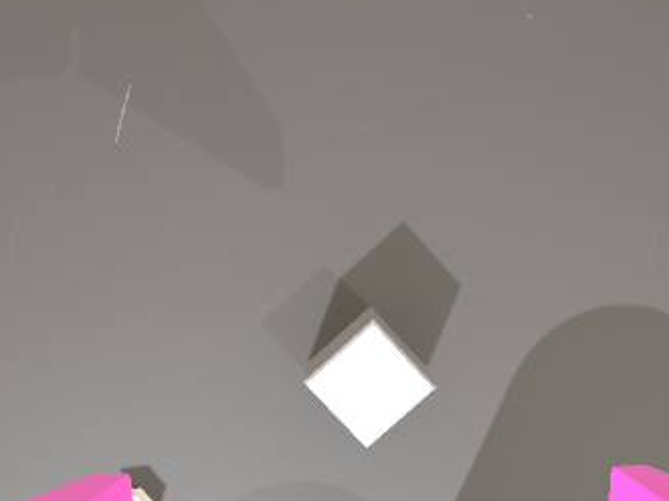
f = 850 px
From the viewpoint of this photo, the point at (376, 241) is 264 millimetres away.
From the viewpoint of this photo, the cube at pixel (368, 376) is 240 millimetres away.
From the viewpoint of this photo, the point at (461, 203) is 263 millimetres away.
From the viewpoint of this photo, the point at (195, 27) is 259 millimetres away.
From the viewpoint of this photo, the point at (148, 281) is 265 millimetres away.
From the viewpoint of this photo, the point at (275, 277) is 265 millimetres away.
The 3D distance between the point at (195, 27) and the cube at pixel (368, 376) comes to 121 millimetres.
